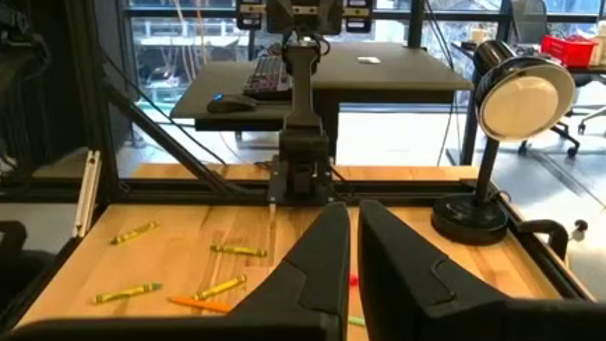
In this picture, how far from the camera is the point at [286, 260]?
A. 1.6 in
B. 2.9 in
B
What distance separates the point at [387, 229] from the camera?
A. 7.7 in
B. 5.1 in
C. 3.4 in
C
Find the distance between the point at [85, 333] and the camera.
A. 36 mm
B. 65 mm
A
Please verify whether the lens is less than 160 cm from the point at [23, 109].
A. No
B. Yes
A
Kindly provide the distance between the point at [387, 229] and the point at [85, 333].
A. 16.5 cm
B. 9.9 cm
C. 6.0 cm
C
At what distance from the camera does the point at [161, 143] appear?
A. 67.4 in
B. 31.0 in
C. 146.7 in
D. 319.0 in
B
